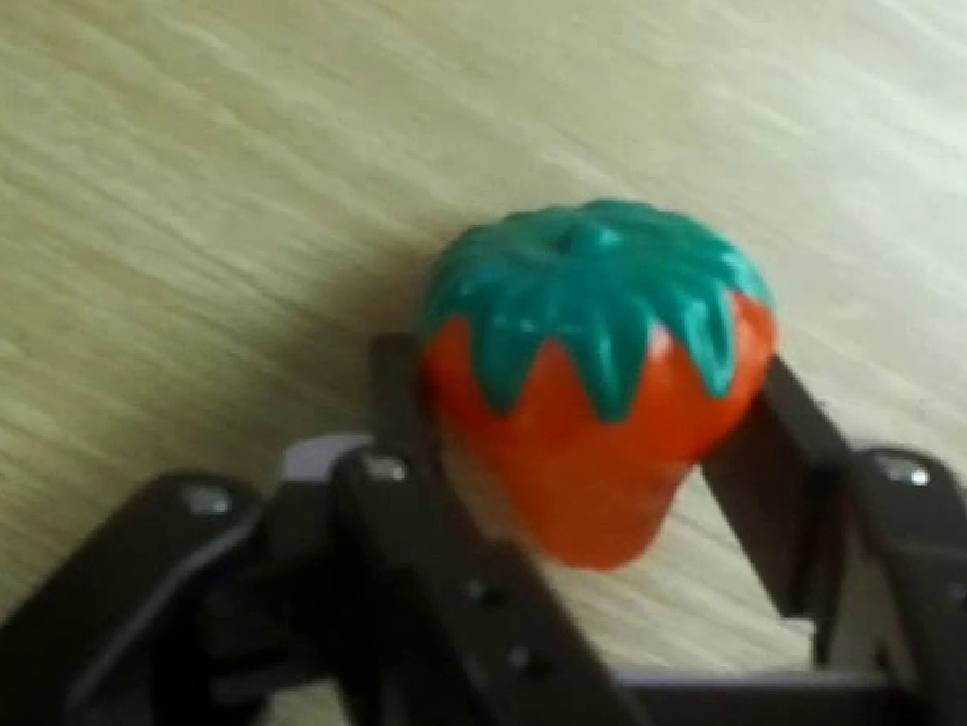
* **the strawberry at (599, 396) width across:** 4 centimetres
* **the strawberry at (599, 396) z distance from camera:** 14 centimetres
